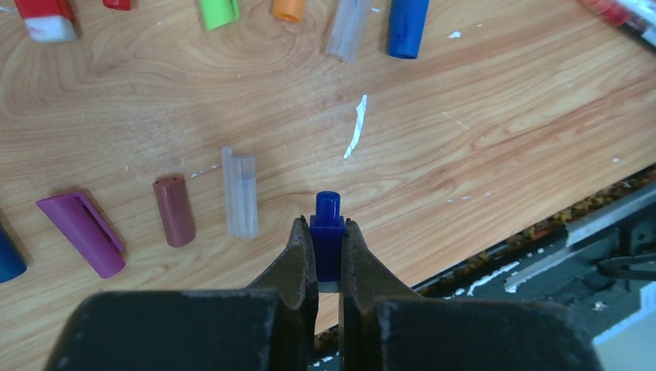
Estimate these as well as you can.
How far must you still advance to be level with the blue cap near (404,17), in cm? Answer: approx. 7.7 cm
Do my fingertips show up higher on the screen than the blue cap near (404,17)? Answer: no
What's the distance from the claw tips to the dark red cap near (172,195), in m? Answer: approx. 0.072 m
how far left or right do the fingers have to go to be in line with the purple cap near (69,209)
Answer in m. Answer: 0.107 m left
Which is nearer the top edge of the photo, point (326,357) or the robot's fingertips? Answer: the robot's fingertips
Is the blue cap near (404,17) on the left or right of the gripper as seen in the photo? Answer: right
